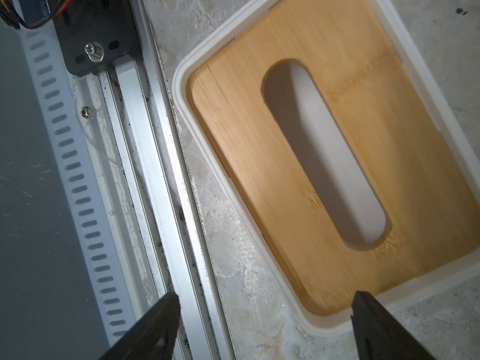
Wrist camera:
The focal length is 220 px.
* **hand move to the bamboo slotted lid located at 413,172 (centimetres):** 10 to the right, 3 up, 7 forward
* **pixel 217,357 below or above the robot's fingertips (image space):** below
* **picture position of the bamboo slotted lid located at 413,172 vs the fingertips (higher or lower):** higher
